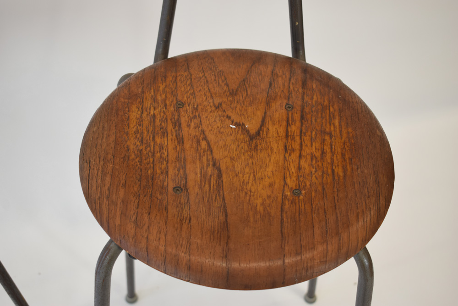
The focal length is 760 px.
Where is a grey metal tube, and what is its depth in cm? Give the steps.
Location: (130, 280)
Edges: (126, 252), (132, 302)
Span in pixels = √((132 − 126)² + (302 − 252)²) = 50 px
Actual span ≈ 8.6 cm
Distance from the camera = focal length × actual span ÷ span in pixels = 760 × 8.6 ÷ 50 = 130.7 cm
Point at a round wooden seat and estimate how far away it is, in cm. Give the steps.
Location: (237, 169)
Edges: (79, 157), (393, 182)
Span in pixels = √((393 − 79)² + (182 − 157)²) = 315 px
Actual span ≈ 37.4 cm
Distance from the camera = focal length × actual span ÷ span in pixels = 760 × 37.4 ÷ 315 = 90.2 cm
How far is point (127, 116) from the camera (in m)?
0.942
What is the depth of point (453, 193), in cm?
150.0
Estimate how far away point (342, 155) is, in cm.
92.4
